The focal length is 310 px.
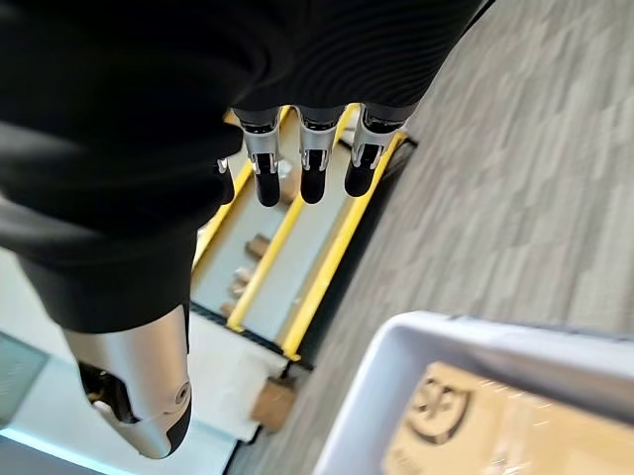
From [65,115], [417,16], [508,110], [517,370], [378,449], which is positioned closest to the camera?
[65,115]

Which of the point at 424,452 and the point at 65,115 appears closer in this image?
the point at 65,115

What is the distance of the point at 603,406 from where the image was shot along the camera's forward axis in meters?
0.177

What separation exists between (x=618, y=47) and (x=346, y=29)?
4.107 ft

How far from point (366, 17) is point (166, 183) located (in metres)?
0.049

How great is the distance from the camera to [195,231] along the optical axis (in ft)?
0.203

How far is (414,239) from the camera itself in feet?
3.985

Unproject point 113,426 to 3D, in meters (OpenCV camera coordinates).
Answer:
(-0.047, 0.043, 0.079)

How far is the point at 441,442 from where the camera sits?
252 mm

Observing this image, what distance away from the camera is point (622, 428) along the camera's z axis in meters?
0.158

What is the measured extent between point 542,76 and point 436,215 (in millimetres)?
555

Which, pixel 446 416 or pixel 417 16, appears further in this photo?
pixel 446 416

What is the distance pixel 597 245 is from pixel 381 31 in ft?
2.628

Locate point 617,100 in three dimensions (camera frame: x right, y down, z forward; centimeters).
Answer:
(77.9, -37.7, 75.1)

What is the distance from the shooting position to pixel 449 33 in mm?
69

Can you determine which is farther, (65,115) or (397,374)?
(397,374)

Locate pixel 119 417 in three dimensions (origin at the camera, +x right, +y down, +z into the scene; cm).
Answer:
(-4.3, 3.9, 7.4)

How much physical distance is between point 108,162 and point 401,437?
1.080 feet

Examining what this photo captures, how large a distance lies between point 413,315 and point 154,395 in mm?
291

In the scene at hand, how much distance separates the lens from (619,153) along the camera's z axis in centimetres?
67.8

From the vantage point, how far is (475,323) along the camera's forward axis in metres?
0.250

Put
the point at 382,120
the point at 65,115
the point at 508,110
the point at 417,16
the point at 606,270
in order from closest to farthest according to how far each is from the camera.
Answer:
the point at 65,115 < the point at 417,16 < the point at 382,120 < the point at 606,270 < the point at 508,110

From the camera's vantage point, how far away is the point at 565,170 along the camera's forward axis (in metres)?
0.782
